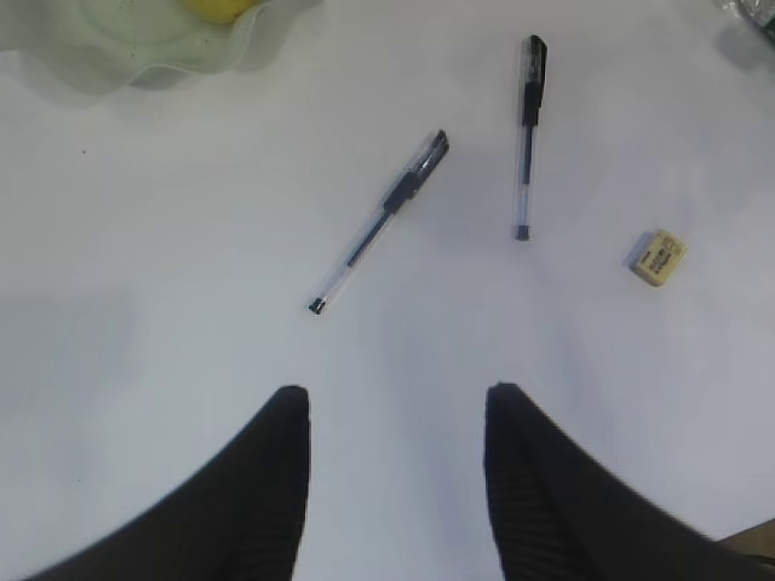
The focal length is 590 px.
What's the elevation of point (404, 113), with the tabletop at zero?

It's 0.0 centimeters up.

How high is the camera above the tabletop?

It's 37.7 centimeters up.

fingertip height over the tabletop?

The drop is 25.4 centimeters.

